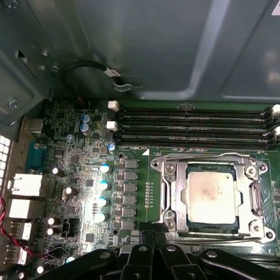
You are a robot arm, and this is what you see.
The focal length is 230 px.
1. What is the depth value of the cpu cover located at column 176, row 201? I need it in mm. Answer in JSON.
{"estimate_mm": 192}
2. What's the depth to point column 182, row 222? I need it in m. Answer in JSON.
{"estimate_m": 0.186}
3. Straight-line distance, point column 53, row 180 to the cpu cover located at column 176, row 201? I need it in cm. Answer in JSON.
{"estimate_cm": 11.1}
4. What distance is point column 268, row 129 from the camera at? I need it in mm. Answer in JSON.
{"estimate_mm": 208}
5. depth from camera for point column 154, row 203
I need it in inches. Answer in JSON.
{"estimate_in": 7.8}
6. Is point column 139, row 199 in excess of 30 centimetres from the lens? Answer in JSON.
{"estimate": false}
